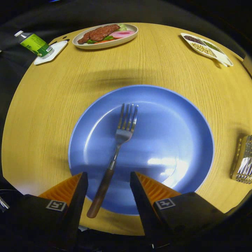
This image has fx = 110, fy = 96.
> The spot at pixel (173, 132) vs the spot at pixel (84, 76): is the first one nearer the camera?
yes
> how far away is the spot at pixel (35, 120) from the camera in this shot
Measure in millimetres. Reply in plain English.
The depth is 206 millimetres.
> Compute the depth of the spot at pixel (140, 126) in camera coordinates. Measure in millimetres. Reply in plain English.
Roughly 168 millimetres.
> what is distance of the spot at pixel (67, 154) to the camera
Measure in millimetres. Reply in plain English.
177 millimetres.
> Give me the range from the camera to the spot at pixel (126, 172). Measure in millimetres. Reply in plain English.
About 154 millimetres.
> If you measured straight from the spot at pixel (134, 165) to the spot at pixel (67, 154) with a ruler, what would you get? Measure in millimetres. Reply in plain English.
They're about 118 millimetres apart.
